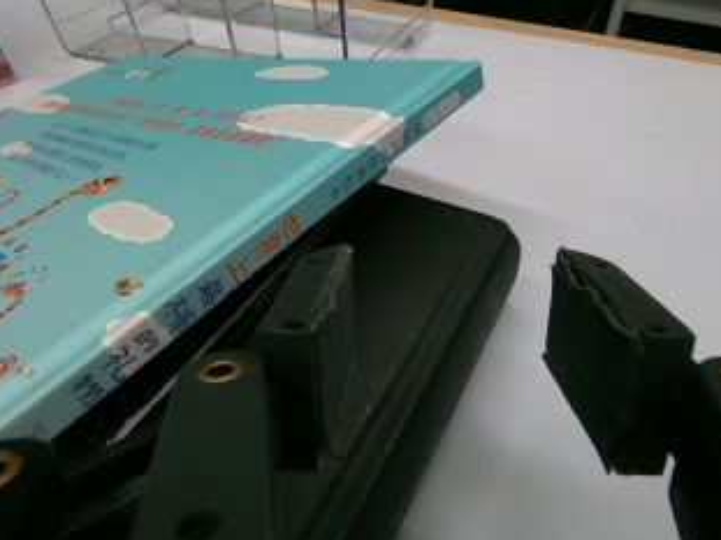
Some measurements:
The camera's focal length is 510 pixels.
**Question:** Which is the far one, the point at (624, 283) or the point at (492, 378)?
**Answer:** The point at (492, 378)

**Question:** How far is the point at (397, 198) away from the teal book at pixel (130, 191)?
**Answer:** 8.8 centimetres

**Question:** Give me the depth of the teal book at pixel (130, 191).
**Answer:** 15.9 centimetres

**Question:** Verify: the point at (8, 351) has smaller depth from the camera than the point at (397, 198).
**Answer:** Yes

**Question:** camera to the point at (705, 181) distance pls
**Answer:** 24.4 centimetres

